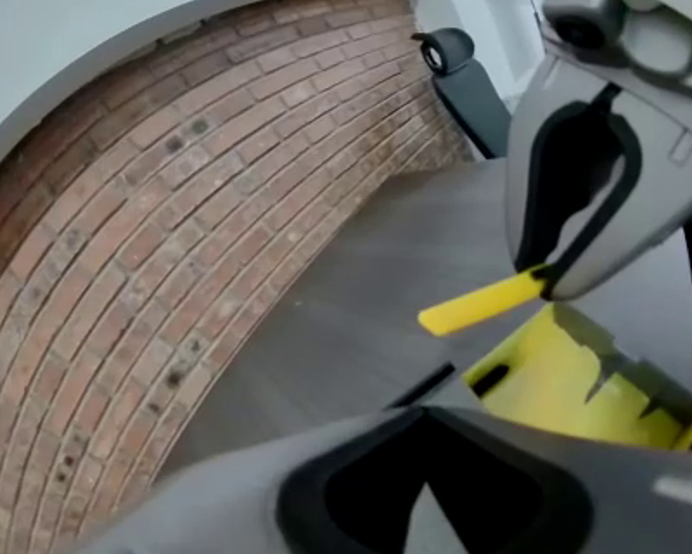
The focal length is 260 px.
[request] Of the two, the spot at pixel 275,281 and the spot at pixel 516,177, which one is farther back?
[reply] the spot at pixel 275,281
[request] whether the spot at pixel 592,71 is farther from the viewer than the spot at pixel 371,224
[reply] no
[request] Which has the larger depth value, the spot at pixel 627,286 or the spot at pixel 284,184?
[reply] the spot at pixel 284,184
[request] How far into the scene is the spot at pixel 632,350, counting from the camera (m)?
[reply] roughly 0.164 meters
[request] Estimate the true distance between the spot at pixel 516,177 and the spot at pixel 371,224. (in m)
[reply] roughly 0.597 meters
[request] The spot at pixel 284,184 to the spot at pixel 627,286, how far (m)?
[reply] roughly 0.742 meters
